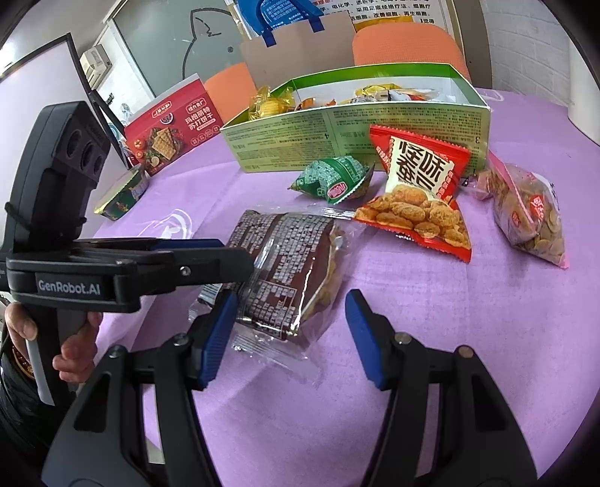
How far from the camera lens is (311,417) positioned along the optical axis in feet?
0.29

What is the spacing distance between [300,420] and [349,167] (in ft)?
0.53

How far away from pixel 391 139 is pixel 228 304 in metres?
0.14

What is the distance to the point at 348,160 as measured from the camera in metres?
0.16

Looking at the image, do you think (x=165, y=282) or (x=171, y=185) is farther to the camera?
(x=171, y=185)

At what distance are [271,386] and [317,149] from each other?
191 millimetres

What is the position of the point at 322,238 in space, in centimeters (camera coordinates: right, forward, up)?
(1.8, 12.9, 0.0)

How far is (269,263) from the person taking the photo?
0.13 meters

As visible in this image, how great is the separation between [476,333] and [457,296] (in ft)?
0.08

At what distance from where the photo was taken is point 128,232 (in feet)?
1.02

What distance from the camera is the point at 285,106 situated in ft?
0.77

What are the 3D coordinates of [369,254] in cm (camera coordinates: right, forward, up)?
(5.1, 14.1, -1.1)

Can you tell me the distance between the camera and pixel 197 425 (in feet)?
0.14

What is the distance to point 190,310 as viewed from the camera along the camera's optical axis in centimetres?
15.7

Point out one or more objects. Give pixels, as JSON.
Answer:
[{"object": "purple tablecloth", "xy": [500, 331]}]

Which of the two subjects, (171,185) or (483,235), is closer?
(483,235)

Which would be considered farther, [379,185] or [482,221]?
[379,185]

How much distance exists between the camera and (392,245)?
0.457 feet
